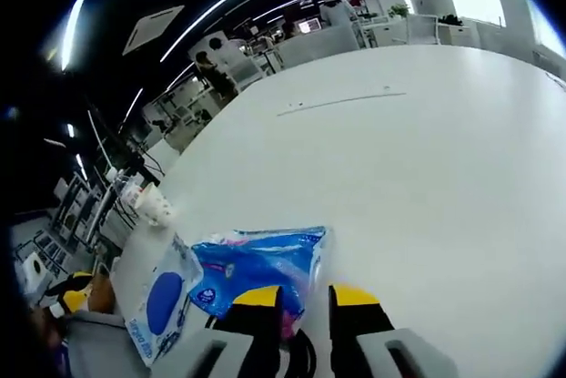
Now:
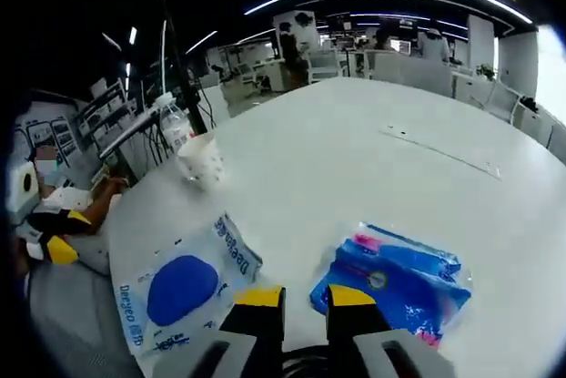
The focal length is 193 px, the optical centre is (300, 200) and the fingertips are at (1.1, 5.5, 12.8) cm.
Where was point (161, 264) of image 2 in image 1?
[149, 289]
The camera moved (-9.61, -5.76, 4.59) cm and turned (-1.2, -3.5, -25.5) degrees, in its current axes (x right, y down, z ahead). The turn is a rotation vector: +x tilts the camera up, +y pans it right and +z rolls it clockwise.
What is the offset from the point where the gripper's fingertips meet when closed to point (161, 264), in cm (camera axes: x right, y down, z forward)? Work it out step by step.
Same point in image 1: (149, 289)
Lens distortion: too large to triangulate
Estimated depth ≈ 19.3 cm
Right of the camera ≈ -18.1 cm
Down from the camera ≈ 8.4 cm
Offset = (right, down, depth) − fingertips = (-18.1, 8.4, 19.3) − (1.1, 5.5, 12.8) = (-19.2, 2.9, 6.5) cm
Between the fingers? no
